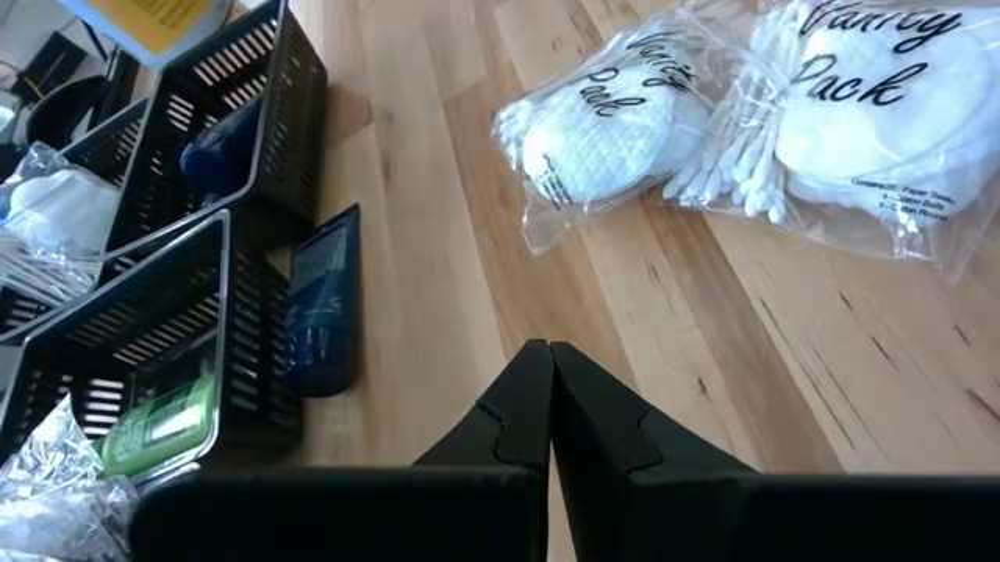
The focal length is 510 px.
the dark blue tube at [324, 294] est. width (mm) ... 32
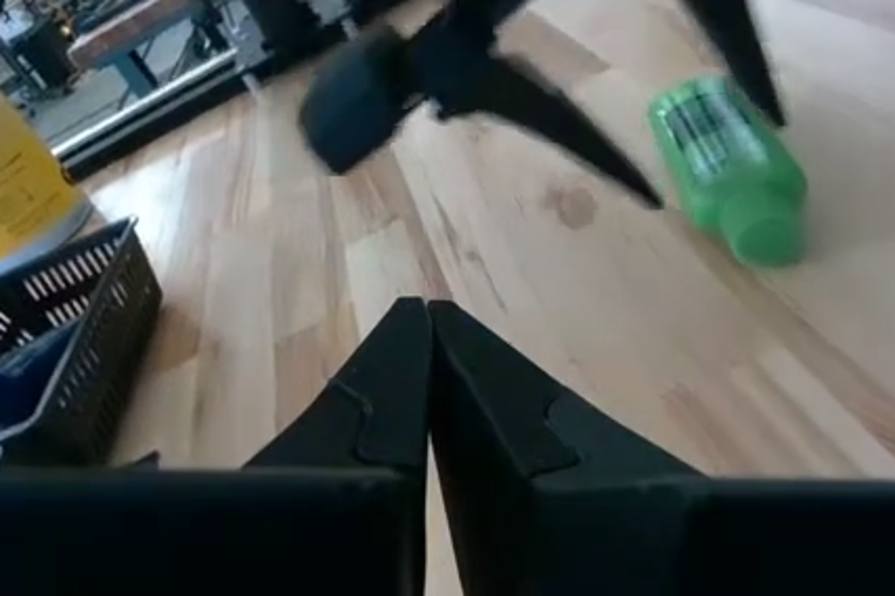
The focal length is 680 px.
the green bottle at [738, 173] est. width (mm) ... 40
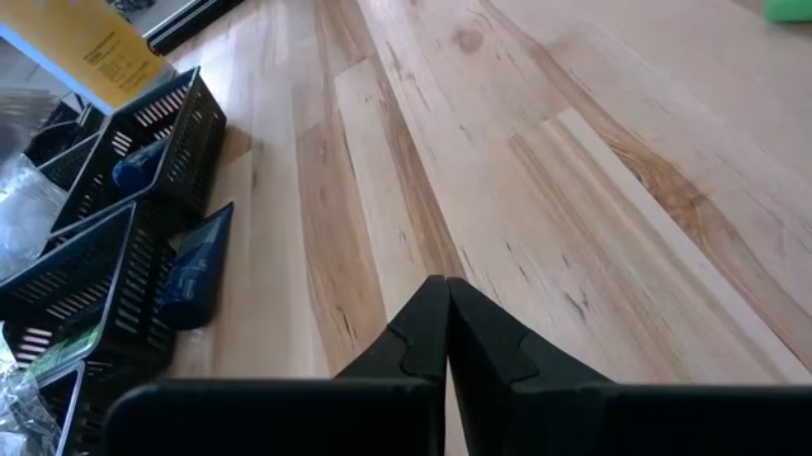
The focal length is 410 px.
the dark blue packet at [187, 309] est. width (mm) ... 30
